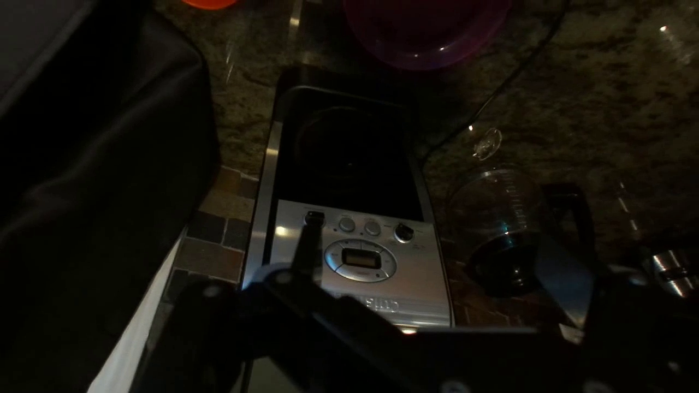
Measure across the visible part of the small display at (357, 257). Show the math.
True size ~ 3.4 cm
Opposite edges: (341, 255), (380, 261)
Size in pixels = sqrt((380 - 341)**2 + (261 - 255)**2) = 39 px
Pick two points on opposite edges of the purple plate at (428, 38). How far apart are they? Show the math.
True size ~ 16.6 cm
Opposite edges: (354, 35), (493, 35)
Size in pixels = 493 - 354 = 139 px
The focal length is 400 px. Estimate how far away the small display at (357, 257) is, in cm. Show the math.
Distance from the camera = focal length * true size / size in pixels = 400 * 3.4 / 39 = 34.9 cm
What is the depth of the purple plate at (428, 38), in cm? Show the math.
Distance from the camera = focal length * true size / size in pixels = 400 * 16.6 / 139 = 47.8 cm
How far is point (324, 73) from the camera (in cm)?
52.2
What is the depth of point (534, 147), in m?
0.643
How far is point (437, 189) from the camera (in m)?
0.717
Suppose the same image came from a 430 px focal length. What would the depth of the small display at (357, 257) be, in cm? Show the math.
Distance from the camera = focal length * true size / size in pixels = 430 * 3.4 / 39 = 37.5 cm
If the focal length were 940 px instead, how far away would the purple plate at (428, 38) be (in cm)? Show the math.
Distance from the camera = focal length * true size / size in pixels = 940 * 16.6 / 139 = 112.3 cm
